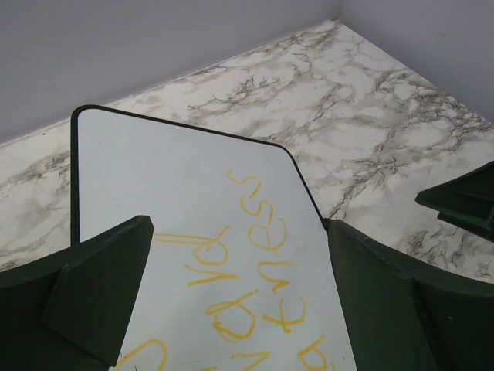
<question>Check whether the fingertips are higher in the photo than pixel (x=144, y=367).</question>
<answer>Yes.</answer>
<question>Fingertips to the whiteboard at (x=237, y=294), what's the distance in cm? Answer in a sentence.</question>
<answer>I estimate 14.5 centimeters.</answer>
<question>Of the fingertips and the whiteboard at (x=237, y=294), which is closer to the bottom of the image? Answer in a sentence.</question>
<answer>The whiteboard at (x=237, y=294) is nearer the bottom of the image than the fingertips.</answer>
